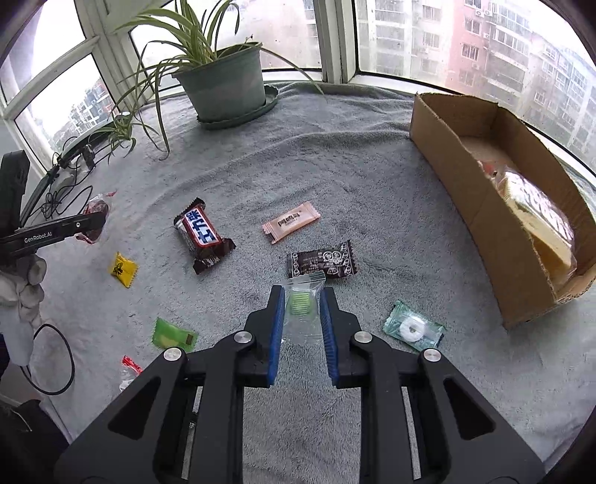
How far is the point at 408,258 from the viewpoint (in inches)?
6.44

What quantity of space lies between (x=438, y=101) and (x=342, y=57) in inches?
7.68

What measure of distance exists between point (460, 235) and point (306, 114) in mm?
258

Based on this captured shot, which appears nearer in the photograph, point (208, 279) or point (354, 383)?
point (354, 383)

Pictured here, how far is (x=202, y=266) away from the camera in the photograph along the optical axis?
0.18 metres

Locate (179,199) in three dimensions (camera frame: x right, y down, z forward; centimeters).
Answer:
(-14.0, -4.2, 24.0)

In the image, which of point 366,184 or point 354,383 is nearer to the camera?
point 354,383

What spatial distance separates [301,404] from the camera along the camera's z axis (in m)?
0.12

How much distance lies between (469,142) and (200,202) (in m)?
0.34

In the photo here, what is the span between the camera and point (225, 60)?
8.88 inches

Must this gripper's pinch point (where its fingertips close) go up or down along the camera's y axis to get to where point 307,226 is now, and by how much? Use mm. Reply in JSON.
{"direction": "up", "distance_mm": 44}

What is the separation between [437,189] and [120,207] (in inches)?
15.94

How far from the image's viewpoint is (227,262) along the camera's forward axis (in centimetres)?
18.5

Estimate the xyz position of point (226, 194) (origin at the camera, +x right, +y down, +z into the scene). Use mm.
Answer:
(-77, -43, 231)

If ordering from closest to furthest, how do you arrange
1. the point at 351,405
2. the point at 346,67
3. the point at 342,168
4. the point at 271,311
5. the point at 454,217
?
the point at 271,311, the point at 351,405, the point at 454,217, the point at 342,168, the point at 346,67

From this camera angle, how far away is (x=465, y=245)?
0.16 meters

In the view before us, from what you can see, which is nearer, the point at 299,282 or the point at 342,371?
the point at 342,371

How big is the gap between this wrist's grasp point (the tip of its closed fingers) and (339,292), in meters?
0.04

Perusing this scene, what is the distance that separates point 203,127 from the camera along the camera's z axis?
0.33m

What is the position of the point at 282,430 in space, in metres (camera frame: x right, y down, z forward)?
(-0.011, 0.127, 0.108)

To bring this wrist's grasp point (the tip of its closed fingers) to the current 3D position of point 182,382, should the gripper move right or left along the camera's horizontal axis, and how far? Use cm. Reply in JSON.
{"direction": "left", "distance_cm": 3.9}

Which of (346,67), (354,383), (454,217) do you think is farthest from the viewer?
(346,67)

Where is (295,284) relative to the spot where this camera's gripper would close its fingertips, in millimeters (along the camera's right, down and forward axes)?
(-3, -8, 3)

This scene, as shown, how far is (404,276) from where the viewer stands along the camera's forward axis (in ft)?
0.51

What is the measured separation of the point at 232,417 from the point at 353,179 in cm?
21.3

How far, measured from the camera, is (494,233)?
0.13m

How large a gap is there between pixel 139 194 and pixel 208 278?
0.20 meters
